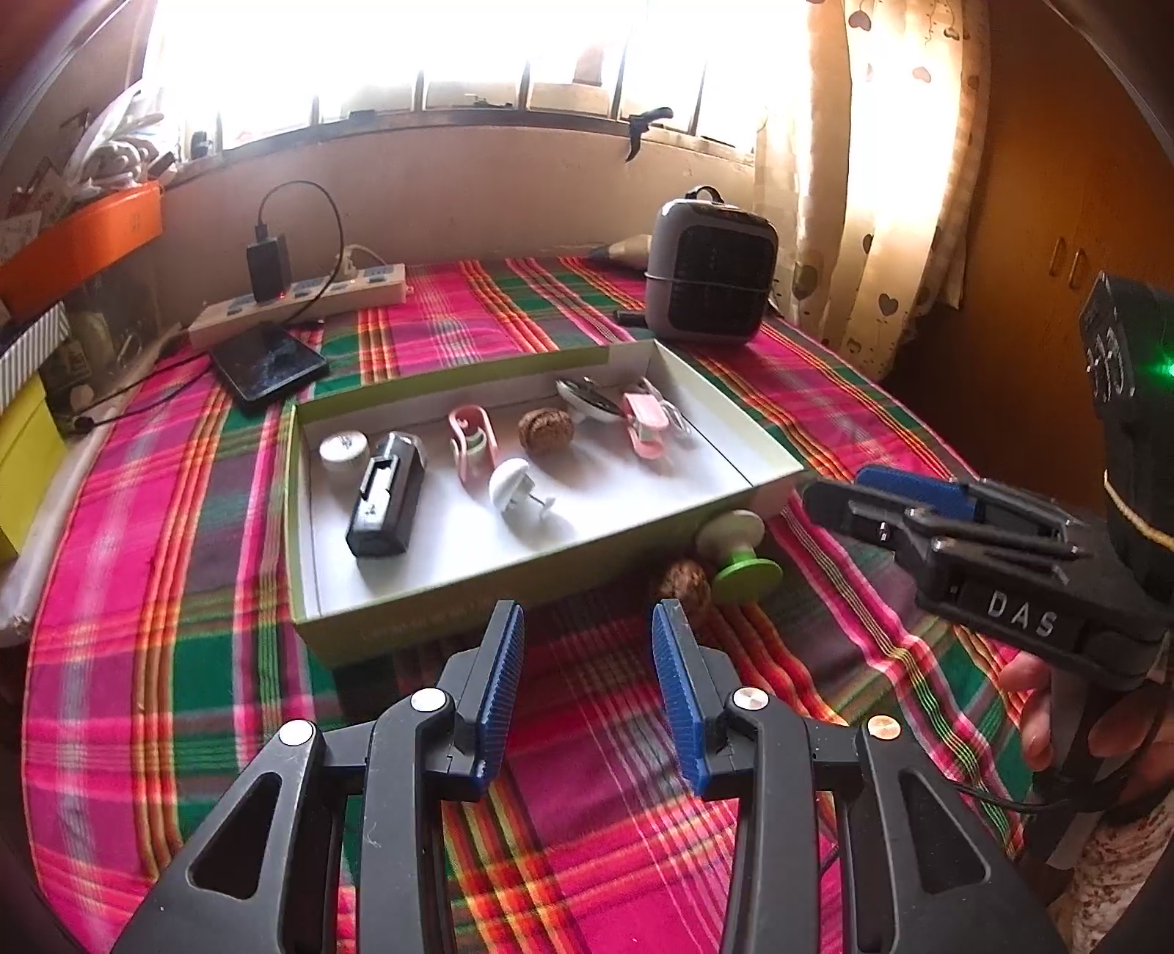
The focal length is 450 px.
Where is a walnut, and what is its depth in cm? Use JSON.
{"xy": [548, 428], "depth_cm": 23.6}
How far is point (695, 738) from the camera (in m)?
0.07
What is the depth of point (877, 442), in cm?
32.1
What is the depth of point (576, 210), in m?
0.56
